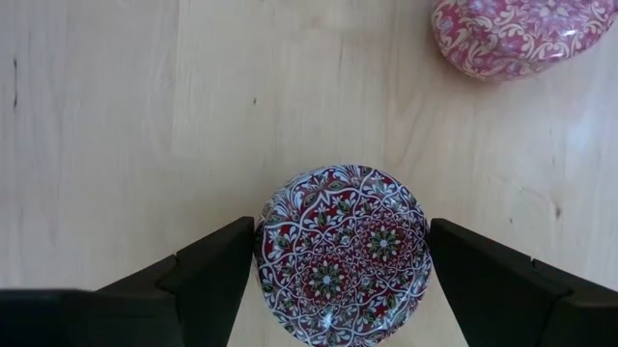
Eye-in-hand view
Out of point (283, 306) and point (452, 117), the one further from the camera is point (452, 117).
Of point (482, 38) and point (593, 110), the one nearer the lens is point (482, 38).
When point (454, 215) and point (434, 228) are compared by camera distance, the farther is point (454, 215).
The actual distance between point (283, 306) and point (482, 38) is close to 4.7 in.
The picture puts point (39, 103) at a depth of 5.2 in.
